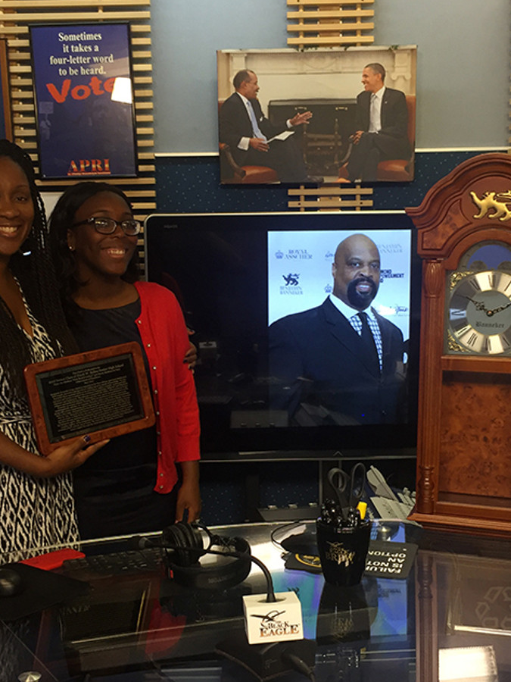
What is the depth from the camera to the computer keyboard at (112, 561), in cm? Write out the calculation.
Edge pixels: (61, 569), (163, 559)
Physical span parallel to the image plane: about 26.2 cm
Apparent span = sqrt((163 - 61)^2 + (569 - 559)^2) = 102 px
Focal length: about 790 px
Distance = focal length * physical span / apparent span = 790 * 26.2 / 102 = 202.9 cm
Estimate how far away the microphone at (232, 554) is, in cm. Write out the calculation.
Edge pixels: (144, 538), (282, 598)
Physical span parallel to the image plane: about 36.4 cm
Apparent span = sqrt((282 - 144)^2 + (598 - 538)^2) = 150 px
Distance = focal length * physical span / apparent span = 790 * 36.4 / 150 = 191.7 cm
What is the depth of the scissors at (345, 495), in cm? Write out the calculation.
Edge pixels: (340, 467), (340, 527)
Physical span parallel to the image plane: about 13.5 cm
Apparent span = 527 - 467 = 60 px
Distance = focal length * physical span / apparent span = 790 * 13.5 / 60 = 177.8 cm
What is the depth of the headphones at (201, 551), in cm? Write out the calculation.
Edge pixels: (165, 560), (250, 561)
Physical span parallel to the image plane: about 20.3 cm
Apparent span = sqrt((250 - 165)^2 + (561 - 560)^2) = 85 px
Distance = focal length * physical span / apparent span = 790 * 20.3 / 85 = 188.7 cm
